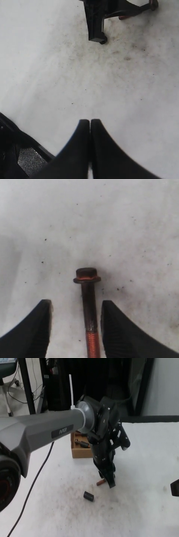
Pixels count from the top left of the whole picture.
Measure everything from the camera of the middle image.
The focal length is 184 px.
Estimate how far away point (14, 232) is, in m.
0.151
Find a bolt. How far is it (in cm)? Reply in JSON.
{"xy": [89, 298], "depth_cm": 13.7}
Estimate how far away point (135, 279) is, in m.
0.142
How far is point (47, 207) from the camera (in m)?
0.147
